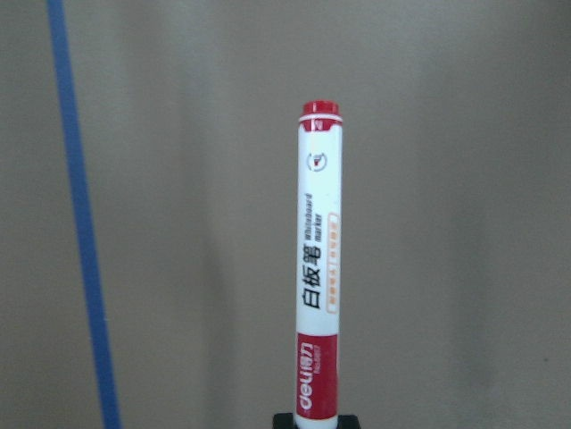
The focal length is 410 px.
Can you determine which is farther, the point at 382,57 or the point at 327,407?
the point at 382,57

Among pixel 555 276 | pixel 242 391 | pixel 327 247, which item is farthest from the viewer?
pixel 555 276

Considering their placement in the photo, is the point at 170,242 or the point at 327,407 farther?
the point at 170,242

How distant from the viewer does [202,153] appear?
9.08 inches

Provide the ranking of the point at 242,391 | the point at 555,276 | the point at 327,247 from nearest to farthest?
1. the point at 327,247
2. the point at 242,391
3. the point at 555,276

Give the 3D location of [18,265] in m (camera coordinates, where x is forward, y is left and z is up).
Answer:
(0.232, 0.150, -0.028)

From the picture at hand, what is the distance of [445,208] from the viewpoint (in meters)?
0.244

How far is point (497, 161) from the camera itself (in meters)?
0.248

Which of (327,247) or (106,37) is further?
(106,37)

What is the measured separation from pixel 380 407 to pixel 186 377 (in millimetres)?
108

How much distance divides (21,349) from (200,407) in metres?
0.106

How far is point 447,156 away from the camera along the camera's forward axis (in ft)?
0.800

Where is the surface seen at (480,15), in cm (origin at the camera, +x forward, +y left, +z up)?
(25.0, -11.8, 12.1)

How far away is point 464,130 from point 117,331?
0.757 feet

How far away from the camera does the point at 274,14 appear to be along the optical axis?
0.234 m

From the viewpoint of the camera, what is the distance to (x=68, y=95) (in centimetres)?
23.5

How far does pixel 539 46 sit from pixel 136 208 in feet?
0.855

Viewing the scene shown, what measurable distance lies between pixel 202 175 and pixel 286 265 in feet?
0.224

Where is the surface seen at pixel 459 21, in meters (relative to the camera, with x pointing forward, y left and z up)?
(0.248, -0.105, 0.116)

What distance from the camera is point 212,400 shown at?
22.2cm

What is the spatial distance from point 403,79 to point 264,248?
0.416ft

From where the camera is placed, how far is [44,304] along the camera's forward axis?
23.2cm

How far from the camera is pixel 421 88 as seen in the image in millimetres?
243
